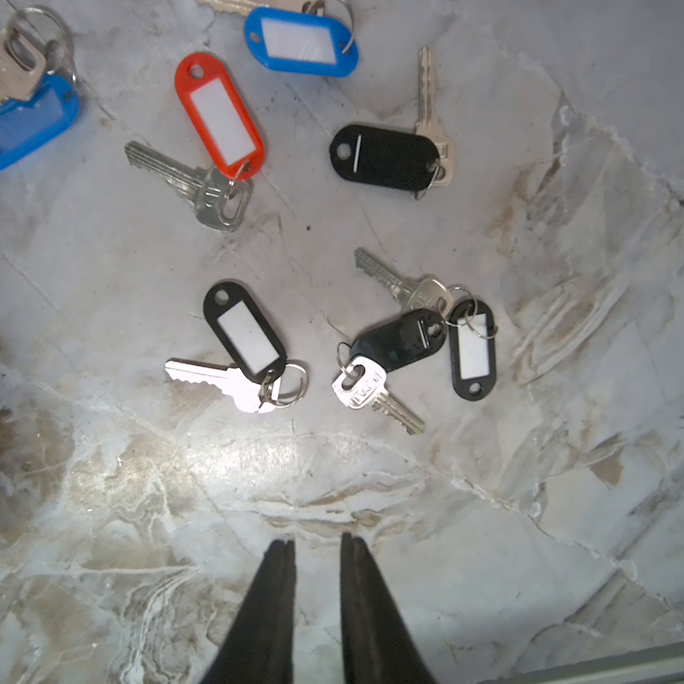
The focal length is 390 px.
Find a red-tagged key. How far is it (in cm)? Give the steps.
Position in the image: (219, 115)
Edges: (195, 129), (243, 104)
Size in pixels = √((243 − 195)² + (129 − 104)²) = 54 px
True size ≈ 2.2 cm
Distance from the camera = focal length × true size ÷ size in pixels = 390 × 2.2 ÷ 54 = 15.9 cm
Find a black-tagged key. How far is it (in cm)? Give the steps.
Position in the image: (386, 158)
Edges: (329, 148), (437, 167)
Size in pixels = √((437 − 329)² + (167 − 148)²) = 110 px
True size ≈ 4.8 cm
Distance from the camera = focal length × true size ÷ size in pixels = 390 × 4.8 ÷ 110 = 17.0 cm
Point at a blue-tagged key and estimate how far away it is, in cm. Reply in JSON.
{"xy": [302, 44], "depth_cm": 15.0}
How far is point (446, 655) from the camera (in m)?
0.225
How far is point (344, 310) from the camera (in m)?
0.182
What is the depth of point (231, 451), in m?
0.188
